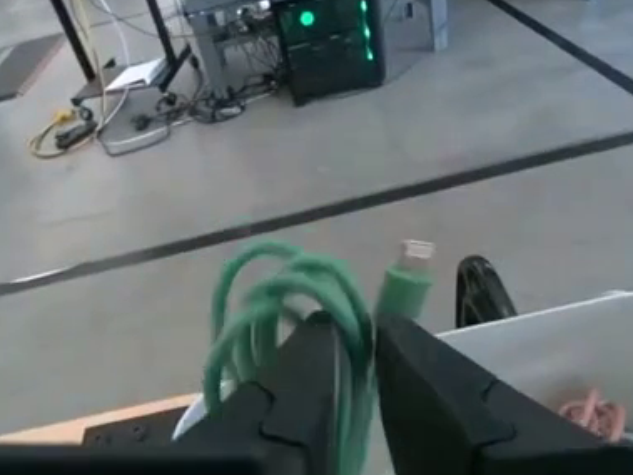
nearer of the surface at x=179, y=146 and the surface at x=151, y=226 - The surface at x=151, y=226.
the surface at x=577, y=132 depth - 2.03 m.
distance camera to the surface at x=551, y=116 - 2.16 m.
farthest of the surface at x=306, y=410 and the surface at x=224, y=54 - The surface at x=224, y=54.
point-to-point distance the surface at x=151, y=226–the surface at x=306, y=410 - 2.16 m.
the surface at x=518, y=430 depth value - 0.06 m.
